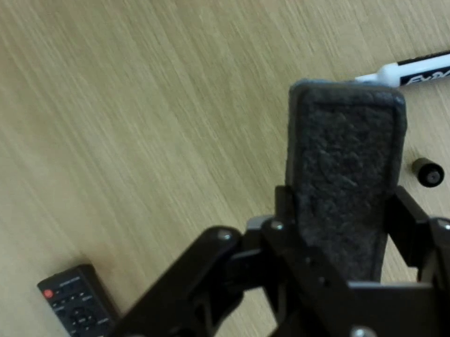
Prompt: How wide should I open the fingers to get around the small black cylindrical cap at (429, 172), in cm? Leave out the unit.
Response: 2.4

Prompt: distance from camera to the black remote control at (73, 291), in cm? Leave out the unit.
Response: 32.2

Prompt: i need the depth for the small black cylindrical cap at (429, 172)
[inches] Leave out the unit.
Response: 9.5

